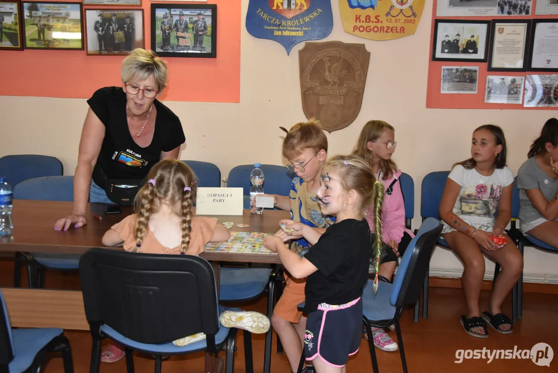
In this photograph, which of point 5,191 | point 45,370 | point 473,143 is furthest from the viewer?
point 473,143

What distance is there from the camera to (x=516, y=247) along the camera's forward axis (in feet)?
10.8

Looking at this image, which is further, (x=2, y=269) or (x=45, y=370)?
(x=2, y=269)

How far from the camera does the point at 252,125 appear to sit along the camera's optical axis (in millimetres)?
3893

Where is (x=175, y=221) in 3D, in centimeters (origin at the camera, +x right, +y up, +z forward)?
(-41, -14, 182)

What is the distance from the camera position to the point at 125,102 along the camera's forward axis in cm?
249

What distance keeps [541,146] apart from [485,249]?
3.04ft

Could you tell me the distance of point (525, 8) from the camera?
3614mm

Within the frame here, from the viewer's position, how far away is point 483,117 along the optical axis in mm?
3765

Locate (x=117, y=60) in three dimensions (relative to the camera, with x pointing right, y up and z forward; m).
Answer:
(-1.35, 1.05, 3.87)

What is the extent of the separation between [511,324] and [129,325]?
105 inches

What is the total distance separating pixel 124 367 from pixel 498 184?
9.15 ft

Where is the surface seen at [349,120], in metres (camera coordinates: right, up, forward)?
(0.58, 0.54, 3.80)

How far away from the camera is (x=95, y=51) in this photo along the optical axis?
12.6 feet

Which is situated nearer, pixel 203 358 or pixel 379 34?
pixel 203 358

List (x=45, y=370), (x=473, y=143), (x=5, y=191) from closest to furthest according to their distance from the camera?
(x=5, y=191) < (x=45, y=370) < (x=473, y=143)

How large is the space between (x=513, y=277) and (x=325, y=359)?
2034 millimetres

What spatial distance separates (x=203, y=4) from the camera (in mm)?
3726

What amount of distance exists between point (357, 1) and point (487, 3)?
40.2 inches

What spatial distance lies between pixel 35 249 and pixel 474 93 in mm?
3342

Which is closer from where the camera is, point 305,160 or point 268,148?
point 305,160

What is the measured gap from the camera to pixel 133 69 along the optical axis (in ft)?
7.41

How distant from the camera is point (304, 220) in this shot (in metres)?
2.27
